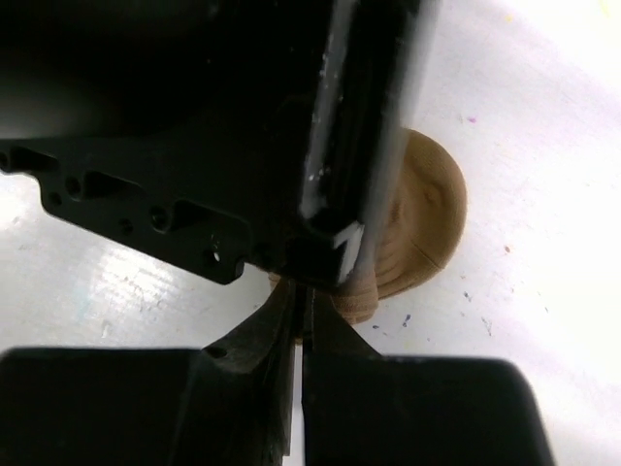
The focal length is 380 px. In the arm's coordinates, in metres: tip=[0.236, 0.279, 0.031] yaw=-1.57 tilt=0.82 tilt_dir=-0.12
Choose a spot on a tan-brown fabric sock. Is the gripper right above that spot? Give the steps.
Tan-brown fabric sock: at (423, 228)
Going straight down, the gripper lands at: (299, 267)
Error right in the picture ≈ 0.054 m
Error up in the picture ≈ 0.018 m
Picture right, in the arm's axes = (cos(yaw), sin(yaw)) = (cos(-1.57), sin(-1.57)) = (0.001, -1.000)
Picture up, in the arm's axes = (-sin(yaw), cos(yaw)) = (1.000, 0.001)
Move = error right × picture right + error up × picture up = 0.054 × (0.001, -1.000) + 0.018 × (1.000, 0.001) = (0.018, -0.054) m
Target = tip + move = (0.236, 0.279) + (0.018, -0.054) = (0.254, 0.225) m
Length of the move = √(0.018² + (-0.054)²) = 0.057 m
Lined up (within 0.02 m)? 0.057 ≥ 0.02, so no
